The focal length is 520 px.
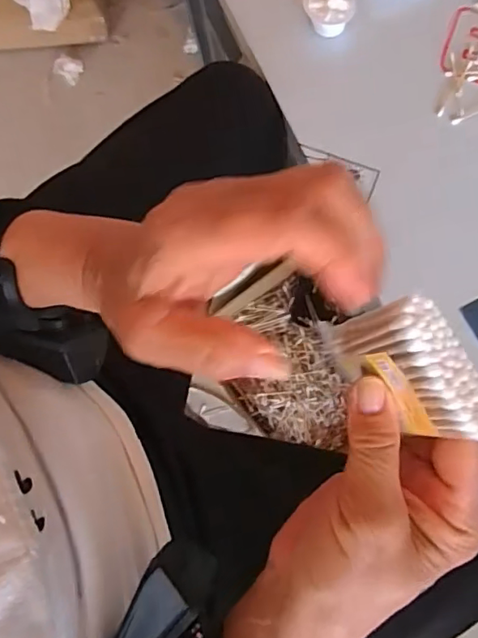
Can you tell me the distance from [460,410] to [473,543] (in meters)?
0.068

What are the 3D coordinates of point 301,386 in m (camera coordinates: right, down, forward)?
(0.110, 0.109, 0.846)

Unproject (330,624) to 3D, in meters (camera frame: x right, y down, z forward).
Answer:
(0.037, 0.117, 0.199)

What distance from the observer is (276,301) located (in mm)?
922

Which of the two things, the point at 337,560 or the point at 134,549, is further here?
the point at 134,549

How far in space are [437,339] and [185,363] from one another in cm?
9.4

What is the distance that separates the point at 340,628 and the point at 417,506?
0.054m

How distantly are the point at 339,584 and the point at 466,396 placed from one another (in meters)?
0.087

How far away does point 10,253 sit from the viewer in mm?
261

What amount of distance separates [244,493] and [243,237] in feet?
0.917

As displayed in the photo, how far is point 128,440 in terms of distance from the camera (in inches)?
12.50

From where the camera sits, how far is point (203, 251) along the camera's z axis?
7.33 inches

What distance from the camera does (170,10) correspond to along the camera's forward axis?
1098 millimetres

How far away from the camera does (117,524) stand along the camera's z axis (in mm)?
302

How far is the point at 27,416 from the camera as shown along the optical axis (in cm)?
29.7

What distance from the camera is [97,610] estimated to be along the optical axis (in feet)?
0.929

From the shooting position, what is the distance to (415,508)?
0.206 m

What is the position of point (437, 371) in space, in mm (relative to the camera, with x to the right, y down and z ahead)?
(70, 18, 172)

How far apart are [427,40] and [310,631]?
1.783ft
